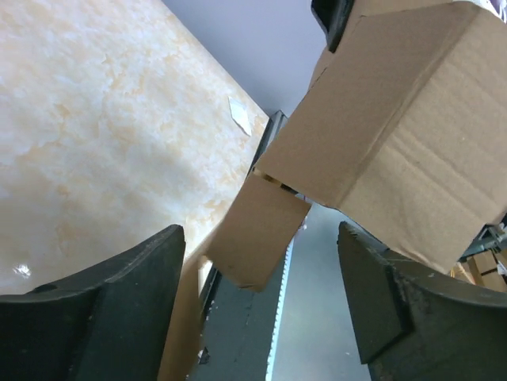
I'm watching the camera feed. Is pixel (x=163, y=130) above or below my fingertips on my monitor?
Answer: above
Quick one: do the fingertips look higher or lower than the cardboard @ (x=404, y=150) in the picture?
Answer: lower
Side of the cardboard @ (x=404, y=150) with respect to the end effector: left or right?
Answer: right
